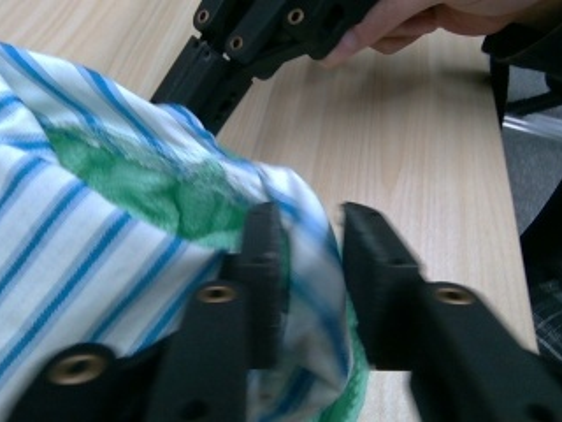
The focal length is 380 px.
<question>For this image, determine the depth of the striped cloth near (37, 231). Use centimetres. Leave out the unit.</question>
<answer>8.0</answer>
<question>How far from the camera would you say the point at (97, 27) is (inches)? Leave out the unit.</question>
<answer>8.8</answer>
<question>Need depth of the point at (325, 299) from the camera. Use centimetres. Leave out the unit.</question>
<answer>8.9</answer>
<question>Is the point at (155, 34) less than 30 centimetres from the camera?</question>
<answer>yes</answer>
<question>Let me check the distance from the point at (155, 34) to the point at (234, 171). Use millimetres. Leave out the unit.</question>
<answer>180</answer>
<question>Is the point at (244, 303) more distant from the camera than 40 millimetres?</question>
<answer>yes</answer>
